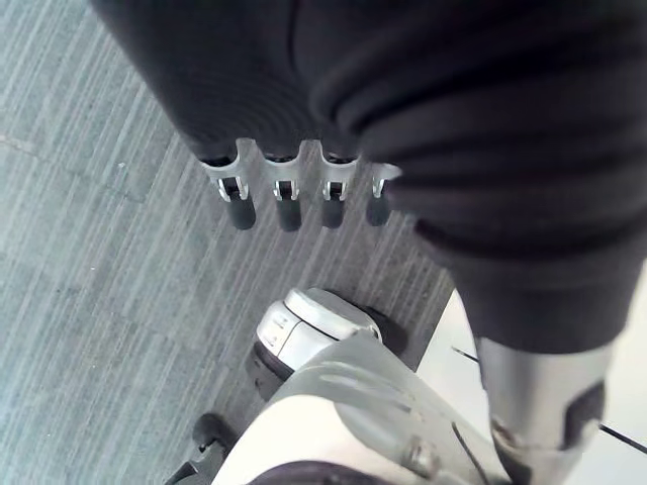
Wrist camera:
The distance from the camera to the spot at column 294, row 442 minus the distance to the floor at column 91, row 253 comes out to -47.7 centimeters.
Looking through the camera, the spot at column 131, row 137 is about 58.3 centimeters away.
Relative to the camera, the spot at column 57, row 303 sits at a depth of 60.0 centimeters.
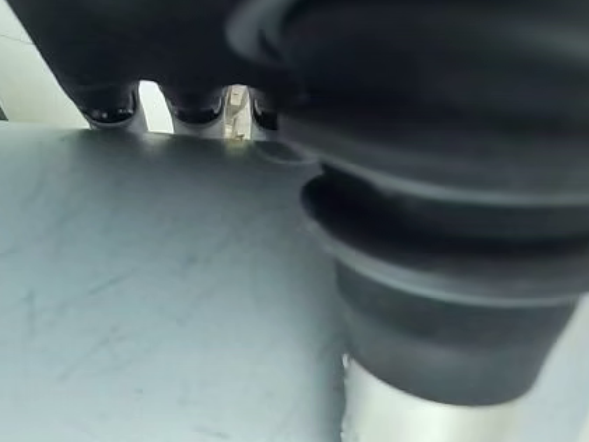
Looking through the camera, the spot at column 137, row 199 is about 8.2 centimeters away.
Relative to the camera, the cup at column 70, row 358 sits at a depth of 7.2 centimeters.
